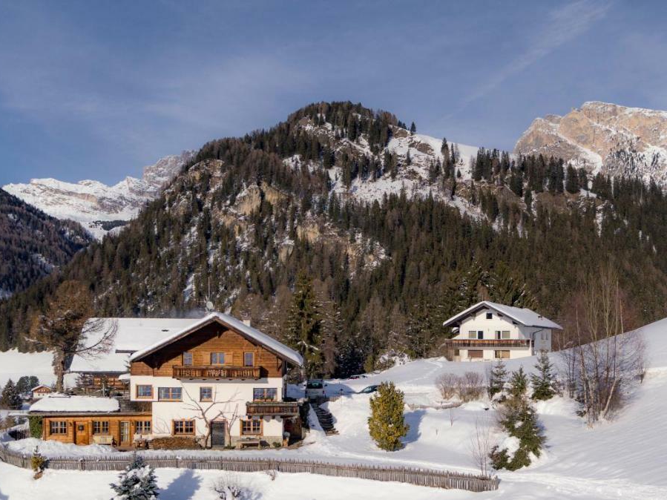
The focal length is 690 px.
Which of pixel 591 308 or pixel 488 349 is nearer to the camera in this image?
pixel 591 308

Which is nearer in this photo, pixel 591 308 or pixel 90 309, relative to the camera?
pixel 591 308

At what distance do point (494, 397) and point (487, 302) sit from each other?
27486 mm

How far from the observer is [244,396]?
46.5 m

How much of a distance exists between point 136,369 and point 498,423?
23.9 m

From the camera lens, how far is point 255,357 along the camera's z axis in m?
47.3

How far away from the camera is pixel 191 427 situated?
4601 centimetres

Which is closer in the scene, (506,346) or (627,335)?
(627,335)

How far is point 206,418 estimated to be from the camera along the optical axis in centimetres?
4601

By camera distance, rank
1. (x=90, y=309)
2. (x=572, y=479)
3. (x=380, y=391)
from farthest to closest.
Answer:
1. (x=90, y=309)
2. (x=380, y=391)
3. (x=572, y=479)

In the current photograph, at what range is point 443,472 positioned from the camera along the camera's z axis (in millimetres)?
33576

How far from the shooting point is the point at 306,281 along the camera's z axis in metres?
77.0

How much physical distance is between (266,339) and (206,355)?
412cm

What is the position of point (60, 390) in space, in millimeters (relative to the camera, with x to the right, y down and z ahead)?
(-23809, 12322, 62364)

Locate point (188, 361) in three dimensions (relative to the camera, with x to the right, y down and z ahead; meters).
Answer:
(-9.66, 7.51, 47.20)

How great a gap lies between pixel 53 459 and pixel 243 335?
1370cm

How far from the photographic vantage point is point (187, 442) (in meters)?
45.0

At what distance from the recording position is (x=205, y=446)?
45.2m

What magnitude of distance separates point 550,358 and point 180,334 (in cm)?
3425

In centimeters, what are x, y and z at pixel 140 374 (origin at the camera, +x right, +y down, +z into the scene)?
(-1269, 822, 4670)

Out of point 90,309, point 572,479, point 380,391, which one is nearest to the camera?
point 572,479

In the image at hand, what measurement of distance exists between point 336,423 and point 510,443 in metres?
15.8

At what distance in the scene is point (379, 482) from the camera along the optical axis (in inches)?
1362
